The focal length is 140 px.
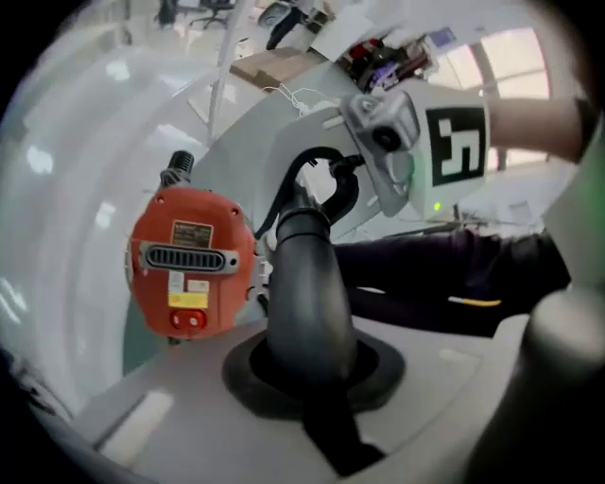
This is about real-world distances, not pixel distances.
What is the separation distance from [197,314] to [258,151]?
0.813m

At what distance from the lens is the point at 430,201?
0.101 metres

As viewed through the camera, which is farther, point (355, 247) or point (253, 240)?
point (355, 247)

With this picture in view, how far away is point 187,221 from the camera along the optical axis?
175 mm

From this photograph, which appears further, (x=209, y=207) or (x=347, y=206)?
(x=209, y=207)

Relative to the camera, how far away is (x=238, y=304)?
0.244 metres

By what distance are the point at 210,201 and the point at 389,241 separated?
38.5 centimetres

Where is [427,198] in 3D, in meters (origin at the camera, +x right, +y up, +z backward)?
(0.108, 0.038, -0.101)

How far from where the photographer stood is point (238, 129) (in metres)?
0.633

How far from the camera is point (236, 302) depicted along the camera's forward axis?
0.775ft

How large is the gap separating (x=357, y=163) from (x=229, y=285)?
0.818ft

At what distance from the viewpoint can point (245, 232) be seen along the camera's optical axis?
237 millimetres

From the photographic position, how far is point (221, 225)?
206 mm

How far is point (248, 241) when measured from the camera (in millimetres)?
248

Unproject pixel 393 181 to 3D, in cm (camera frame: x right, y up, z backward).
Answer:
(7.8, 5.4, -11.0)

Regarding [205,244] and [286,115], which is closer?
[205,244]

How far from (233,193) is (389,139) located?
695 millimetres

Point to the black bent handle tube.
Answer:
[305, 283]
